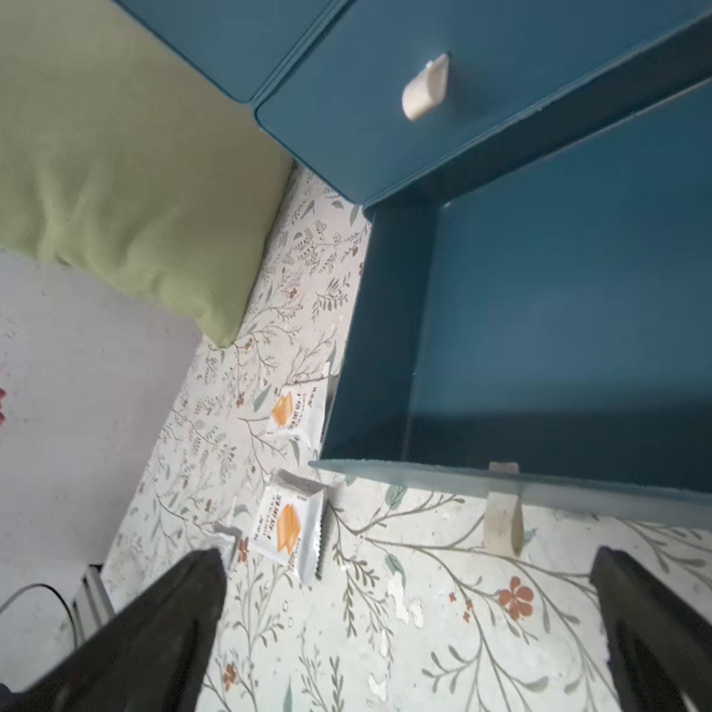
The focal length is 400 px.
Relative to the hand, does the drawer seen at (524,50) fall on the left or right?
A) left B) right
B

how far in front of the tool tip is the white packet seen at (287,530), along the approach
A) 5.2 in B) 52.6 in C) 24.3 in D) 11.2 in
A

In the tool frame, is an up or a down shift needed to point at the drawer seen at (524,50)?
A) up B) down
A

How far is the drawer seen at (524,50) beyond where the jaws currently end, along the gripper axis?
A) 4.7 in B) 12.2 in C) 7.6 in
A

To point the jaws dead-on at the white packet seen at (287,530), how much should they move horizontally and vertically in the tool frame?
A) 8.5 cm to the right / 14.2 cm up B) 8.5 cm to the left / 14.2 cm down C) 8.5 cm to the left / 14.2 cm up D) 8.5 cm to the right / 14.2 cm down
B

